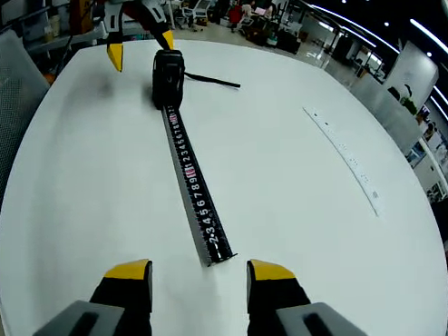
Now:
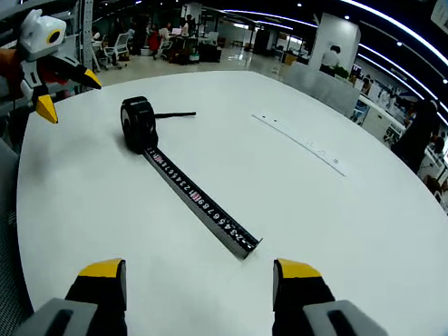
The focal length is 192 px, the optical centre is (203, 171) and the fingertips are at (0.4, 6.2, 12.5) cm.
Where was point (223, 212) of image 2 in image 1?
[210, 201]
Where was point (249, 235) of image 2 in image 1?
[225, 242]
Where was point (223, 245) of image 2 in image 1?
[193, 242]
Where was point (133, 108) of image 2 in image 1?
[163, 59]
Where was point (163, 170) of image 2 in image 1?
[172, 132]
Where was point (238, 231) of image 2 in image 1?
[217, 231]
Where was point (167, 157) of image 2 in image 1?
[181, 120]
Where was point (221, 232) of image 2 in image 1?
[196, 224]
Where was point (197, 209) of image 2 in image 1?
[184, 187]
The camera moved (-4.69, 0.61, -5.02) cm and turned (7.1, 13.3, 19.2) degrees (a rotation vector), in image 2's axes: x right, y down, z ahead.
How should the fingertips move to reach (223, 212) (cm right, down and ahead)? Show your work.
Match in image 1: (210, 201)
Lens distortion: small
With the camera's turn undone = (210, 201) rotated by (-7.1, -13.3, -19.2) degrees = (179, 230)
Parallax in x = 179 - 223 = -44 px
Pixels from centre = 179 - 203 = -24 px
Depth = (focal length * move right - pixels from centre * move ahead) / parallax = (192 * (-4.69) - (-24) * (-5.02)) / (-44) = (-900.48 - 120.48) / (-44) = -1020.96 / (-44) = 23.2 cm
Right of the camera = (x - centre x) * depth / focal length = (223 - 203) * 23.2 / 192 = 2.4 cm
Down from the camera = (y - centre y) * depth / focal length = (212 - 171) * 23.2 / 192 = 5.0 cm
From the fingertips = (right, down, depth) - fingertips = (2.4, 5.0, 23.2) - (0.4, 6.2, 12.5) = (2.0, -1.2, 10.7) cm
Would the fingertips close on that exact spot? no
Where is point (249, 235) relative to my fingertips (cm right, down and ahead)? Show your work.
Match in image 1: (225, 242)
Lens distortion: small
With the camera's turn undone = (225, 242) rotated by (-7.1, -13.3, -19.2) degrees = (208, 265)
Parallax in x = 208 - 249 = -41 px
Pixels from centre = 208 - 203 = 5 px
Depth = (focal length * move right - pixels from centre * move ahead) / parallax = (192 * (-4.69) - 5 * (-5.02)) / (-41) = (-900.48 - (-25.1)) / (-41) = -875.38 / (-41) = 21.4 cm
Right of the camera ≈ 5.4 cm
Down from the camera ≈ 7.6 cm
From the fingertips = (right, down, depth) - fingertips = (5.4, 7.6, 21.4) - (0.4, 6.2, 12.5) = (5.0, 1.4, 8.9) cm
Would the fingertips close on that exact spot? no
